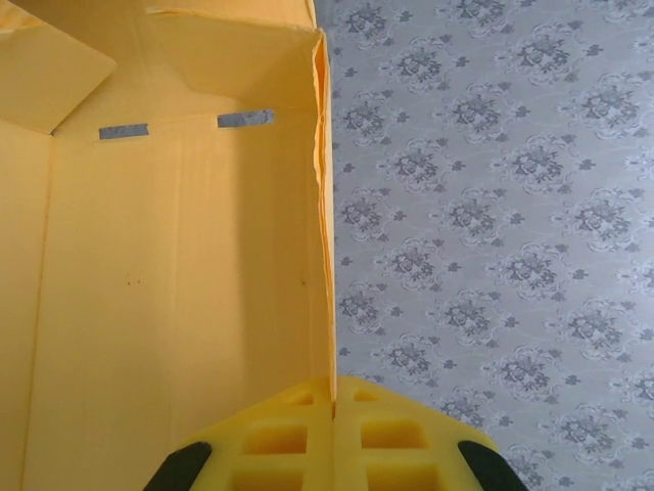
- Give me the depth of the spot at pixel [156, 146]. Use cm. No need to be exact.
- Maybe 17 cm.
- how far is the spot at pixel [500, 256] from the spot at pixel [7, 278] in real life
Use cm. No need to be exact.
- Somewhere around 43 cm.
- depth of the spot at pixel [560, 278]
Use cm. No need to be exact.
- Around 43 cm.
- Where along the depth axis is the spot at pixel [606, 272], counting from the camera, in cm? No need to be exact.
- About 42 cm from the camera.
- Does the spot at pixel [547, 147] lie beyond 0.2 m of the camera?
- yes
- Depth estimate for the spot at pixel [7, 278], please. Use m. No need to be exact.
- The spot at pixel [7, 278] sits about 0.15 m away.
